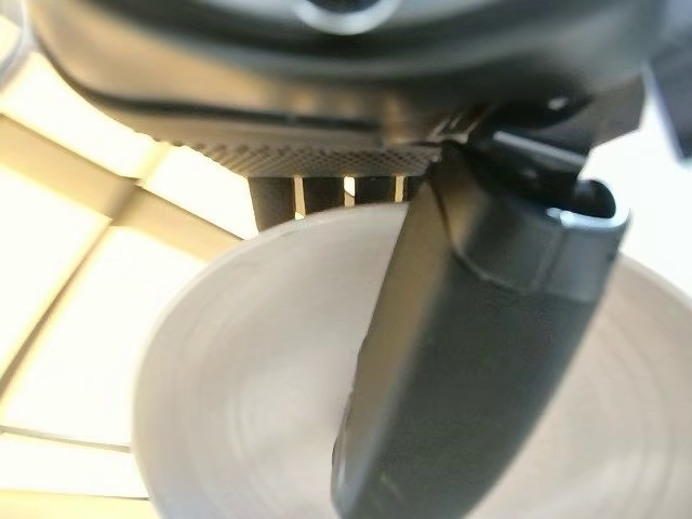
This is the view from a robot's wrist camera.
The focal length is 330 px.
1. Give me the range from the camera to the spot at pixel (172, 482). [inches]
Approximately 5.1 in
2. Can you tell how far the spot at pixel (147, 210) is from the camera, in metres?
Approximately 0.394 m
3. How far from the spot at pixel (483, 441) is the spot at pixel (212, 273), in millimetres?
Approximately 88 mm
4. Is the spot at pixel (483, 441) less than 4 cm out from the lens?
No
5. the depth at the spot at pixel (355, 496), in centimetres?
Approximately 8.4 cm
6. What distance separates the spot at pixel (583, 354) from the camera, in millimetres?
Approximately 109 mm
